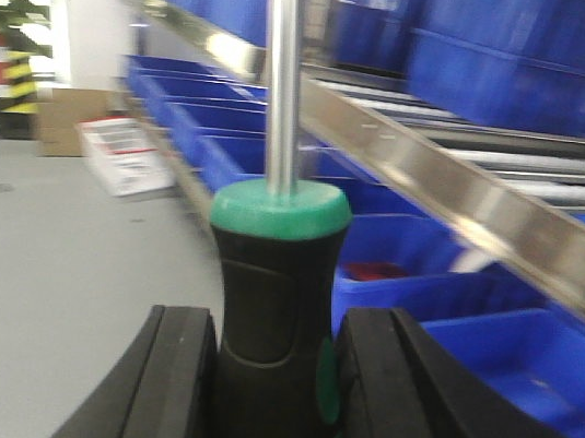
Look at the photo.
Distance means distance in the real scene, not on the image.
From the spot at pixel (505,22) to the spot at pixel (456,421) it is 123.5 cm.
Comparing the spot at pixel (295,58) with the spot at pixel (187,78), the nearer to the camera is the spot at pixel (295,58).
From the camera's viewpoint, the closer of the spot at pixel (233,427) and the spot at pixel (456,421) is the spot at pixel (456,421).
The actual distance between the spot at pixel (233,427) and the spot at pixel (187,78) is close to 290.1 cm.
